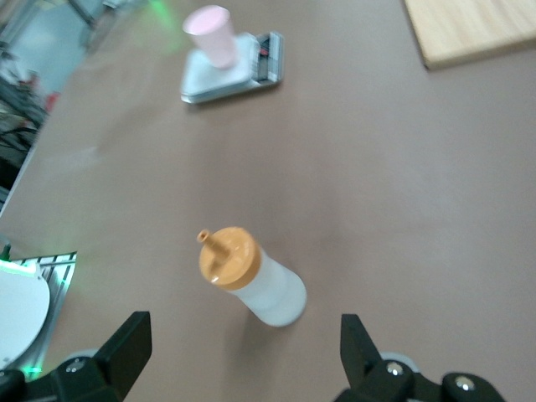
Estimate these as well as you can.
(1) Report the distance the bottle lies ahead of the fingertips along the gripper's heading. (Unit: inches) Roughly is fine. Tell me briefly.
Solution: 5 in forward.
